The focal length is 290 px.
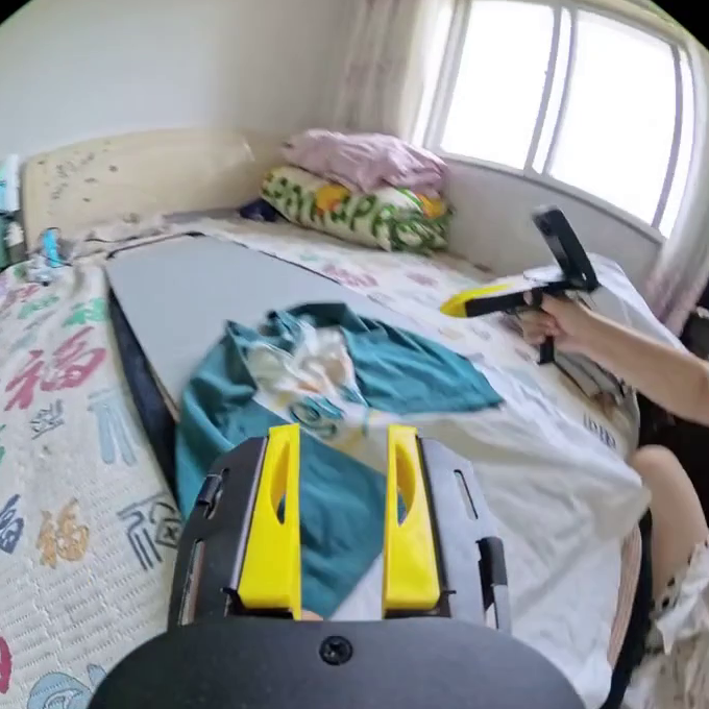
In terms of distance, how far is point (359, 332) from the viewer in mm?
753

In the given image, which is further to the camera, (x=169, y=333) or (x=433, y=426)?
(x=169, y=333)

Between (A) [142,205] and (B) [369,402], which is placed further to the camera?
(A) [142,205]

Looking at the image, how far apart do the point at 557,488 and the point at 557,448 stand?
0.116m

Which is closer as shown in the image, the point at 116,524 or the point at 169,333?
the point at 116,524

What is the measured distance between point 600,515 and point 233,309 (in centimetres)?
98.7

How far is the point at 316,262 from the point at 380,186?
3.010 feet

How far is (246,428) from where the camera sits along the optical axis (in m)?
0.434

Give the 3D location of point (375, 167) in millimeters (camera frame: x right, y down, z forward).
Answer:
(144, -1246, 1775)

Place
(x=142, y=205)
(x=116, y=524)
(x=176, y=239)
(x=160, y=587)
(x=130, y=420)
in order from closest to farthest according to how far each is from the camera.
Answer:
(x=160, y=587) → (x=116, y=524) → (x=130, y=420) → (x=176, y=239) → (x=142, y=205)

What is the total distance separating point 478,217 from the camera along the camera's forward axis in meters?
2.131

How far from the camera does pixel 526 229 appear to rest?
6.223ft

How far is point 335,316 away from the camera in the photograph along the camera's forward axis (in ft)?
2.526

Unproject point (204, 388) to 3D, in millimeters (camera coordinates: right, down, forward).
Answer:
(-250, 48, 453)

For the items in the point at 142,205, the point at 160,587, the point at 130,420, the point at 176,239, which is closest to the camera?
the point at 160,587

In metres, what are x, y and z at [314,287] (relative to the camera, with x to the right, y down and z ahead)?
(-0.132, -0.229, 0.988)

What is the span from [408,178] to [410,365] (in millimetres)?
1774

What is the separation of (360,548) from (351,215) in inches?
77.24

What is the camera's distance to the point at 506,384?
68.6 cm

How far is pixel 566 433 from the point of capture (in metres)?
0.570

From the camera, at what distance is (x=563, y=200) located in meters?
1.635

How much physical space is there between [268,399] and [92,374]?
17.90 inches

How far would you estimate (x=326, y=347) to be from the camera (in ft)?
2.175
